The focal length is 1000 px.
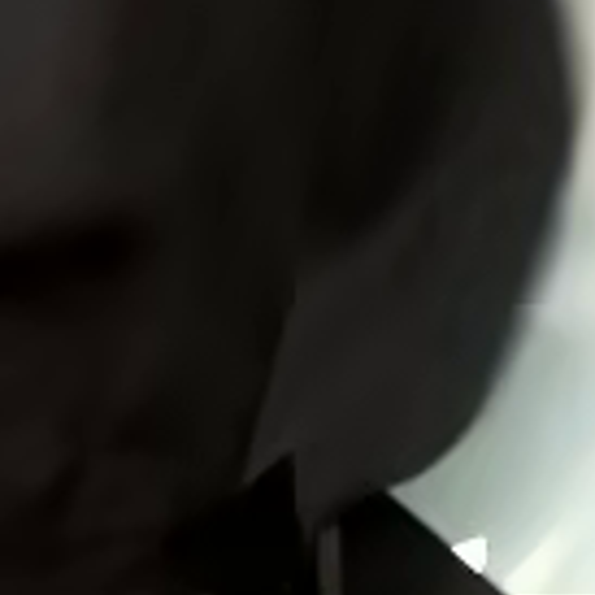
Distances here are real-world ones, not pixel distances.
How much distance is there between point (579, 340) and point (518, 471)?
0.040 m

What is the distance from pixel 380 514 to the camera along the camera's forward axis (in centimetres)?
16.1

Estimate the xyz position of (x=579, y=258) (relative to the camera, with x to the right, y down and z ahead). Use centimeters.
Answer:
(6.1, -0.8, 21.4)

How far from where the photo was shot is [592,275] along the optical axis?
214mm

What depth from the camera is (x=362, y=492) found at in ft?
0.575

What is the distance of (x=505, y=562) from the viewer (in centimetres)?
25.1

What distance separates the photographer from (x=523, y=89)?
0.210m

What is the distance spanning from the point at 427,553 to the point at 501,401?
99 mm

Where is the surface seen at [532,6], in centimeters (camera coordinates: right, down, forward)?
(4.8, -5.9, 20.3)

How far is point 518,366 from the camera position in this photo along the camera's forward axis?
23.3cm

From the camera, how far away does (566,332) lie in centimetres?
22.2

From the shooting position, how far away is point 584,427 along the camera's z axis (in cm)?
22.6

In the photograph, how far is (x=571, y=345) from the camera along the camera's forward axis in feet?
0.730

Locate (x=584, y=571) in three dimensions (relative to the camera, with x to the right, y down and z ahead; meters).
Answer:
(0.068, 0.065, 0.237)
